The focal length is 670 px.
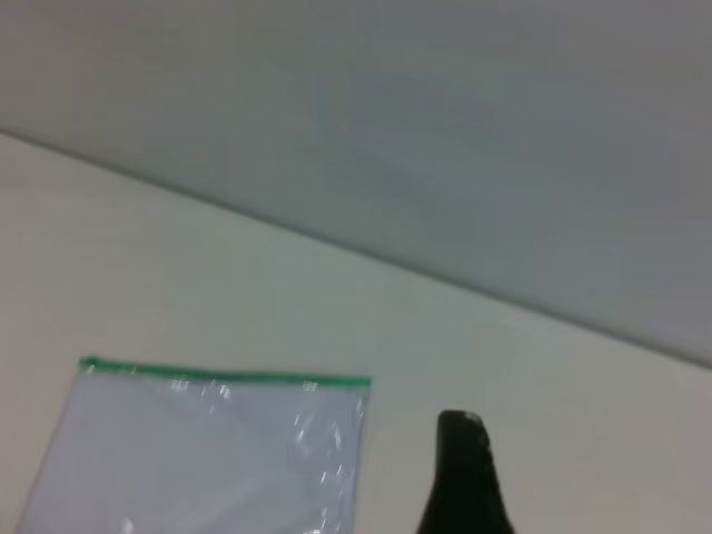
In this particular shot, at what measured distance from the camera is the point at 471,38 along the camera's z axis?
524mm

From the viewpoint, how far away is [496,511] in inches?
3.68

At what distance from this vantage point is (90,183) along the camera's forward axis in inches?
36.33

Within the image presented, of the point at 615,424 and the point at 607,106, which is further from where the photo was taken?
the point at 615,424

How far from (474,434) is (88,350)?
0.723 metres

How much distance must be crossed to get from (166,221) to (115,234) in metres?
0.065

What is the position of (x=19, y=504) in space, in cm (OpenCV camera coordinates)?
(-32.0, 22.5, 66.1)

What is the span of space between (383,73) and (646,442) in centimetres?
46.2

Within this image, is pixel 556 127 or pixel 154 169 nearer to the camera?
pixel 556 127

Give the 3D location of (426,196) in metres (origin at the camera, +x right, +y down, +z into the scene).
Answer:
(0.081, -0.080, 0.711)

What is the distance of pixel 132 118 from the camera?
2.613 ft

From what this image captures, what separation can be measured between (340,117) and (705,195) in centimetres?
32.9

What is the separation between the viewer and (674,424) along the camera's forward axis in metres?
0.721

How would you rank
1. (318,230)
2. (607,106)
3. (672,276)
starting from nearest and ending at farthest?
1. (607,106)
2. (672,276)
3. (318,230)

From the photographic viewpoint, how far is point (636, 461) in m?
0.695

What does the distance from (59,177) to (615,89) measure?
725 mm

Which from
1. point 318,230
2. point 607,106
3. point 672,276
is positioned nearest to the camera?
point 607,106

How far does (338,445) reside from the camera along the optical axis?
0.699m

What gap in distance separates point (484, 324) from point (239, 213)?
1.143 ft

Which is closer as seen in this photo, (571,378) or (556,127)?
(556,127)

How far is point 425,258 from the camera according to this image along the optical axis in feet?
2.658

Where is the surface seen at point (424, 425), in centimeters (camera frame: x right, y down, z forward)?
(7.8, 16.1, 71.4)

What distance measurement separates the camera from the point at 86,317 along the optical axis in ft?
2.596
